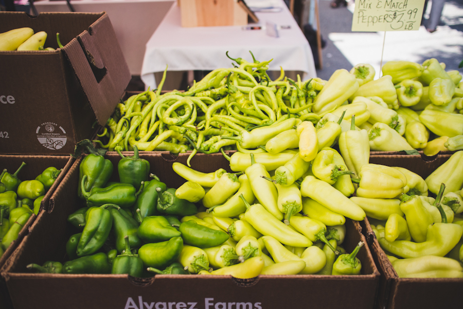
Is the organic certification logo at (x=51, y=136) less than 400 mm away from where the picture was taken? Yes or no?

no

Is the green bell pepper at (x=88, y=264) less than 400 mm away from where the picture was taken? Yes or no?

no

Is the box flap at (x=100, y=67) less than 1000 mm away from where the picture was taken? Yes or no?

yes

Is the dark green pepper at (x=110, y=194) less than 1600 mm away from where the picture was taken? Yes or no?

yes

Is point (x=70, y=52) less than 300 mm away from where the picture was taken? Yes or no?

no

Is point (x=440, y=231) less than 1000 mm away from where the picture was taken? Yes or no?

yes

